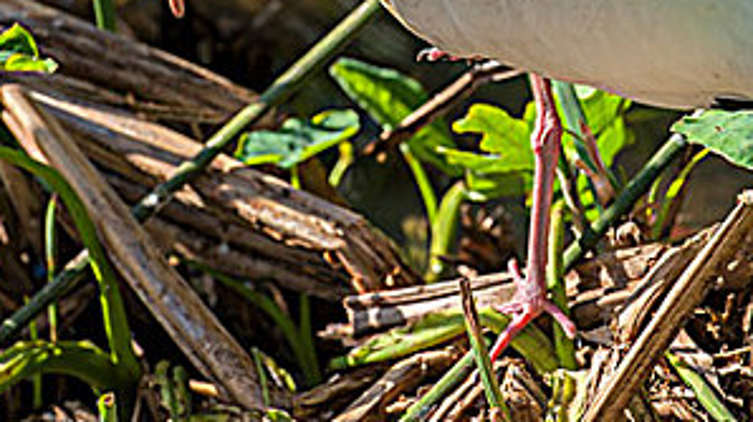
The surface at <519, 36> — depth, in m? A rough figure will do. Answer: 1.2 metres
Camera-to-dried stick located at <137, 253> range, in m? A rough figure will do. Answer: 1.3 metres
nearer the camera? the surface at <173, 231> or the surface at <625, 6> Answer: The surface at <625, 6>
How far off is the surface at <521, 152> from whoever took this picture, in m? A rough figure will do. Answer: 1.3 metres
